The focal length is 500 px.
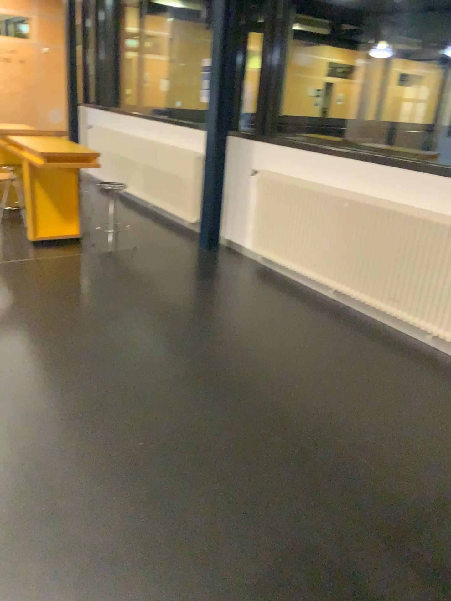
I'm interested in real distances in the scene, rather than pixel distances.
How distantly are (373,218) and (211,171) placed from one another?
1.79 meters

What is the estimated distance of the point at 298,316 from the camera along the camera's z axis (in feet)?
11.7

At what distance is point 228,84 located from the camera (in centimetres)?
456

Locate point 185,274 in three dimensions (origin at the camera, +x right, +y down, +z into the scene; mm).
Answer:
(-329, -162, 4207)

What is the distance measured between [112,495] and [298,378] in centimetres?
128

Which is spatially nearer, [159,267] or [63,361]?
[63,361]

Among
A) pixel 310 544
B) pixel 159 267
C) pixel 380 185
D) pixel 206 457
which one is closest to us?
pixel 310 544

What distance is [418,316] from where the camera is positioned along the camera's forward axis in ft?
10.9

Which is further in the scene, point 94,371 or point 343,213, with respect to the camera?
point 343,213

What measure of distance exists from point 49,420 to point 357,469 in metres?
1.37

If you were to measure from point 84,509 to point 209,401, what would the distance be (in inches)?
33.9

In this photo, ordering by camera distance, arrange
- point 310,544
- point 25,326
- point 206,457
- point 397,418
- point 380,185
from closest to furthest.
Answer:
point 310,544
point 206,457
point 397,418
point 25,326
point 380,185

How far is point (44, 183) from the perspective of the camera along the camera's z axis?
445cm

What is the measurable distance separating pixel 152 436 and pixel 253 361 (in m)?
0.90

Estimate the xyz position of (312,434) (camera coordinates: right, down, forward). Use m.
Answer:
(0.41, 0.65, 2.33)

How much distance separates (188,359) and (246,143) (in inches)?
104

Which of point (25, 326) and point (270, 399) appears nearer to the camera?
point (270, 399)

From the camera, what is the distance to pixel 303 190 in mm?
4043

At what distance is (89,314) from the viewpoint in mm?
3312

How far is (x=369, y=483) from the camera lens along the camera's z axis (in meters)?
2.06

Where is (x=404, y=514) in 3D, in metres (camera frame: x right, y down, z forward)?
(0.69, 0.85, 1.92)

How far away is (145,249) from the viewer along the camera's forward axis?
477 cm

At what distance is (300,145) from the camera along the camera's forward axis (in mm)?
4184
